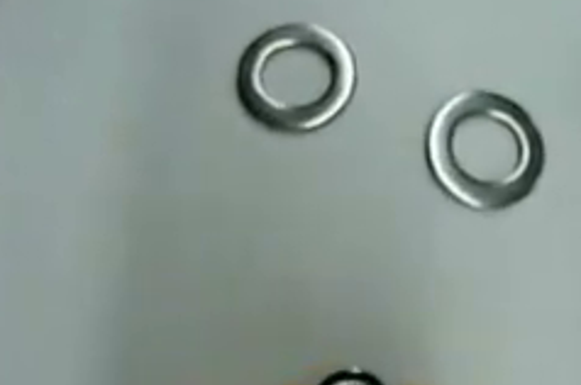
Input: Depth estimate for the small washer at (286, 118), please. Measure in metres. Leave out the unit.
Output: 0.15
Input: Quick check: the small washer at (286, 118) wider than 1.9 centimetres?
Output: Yes
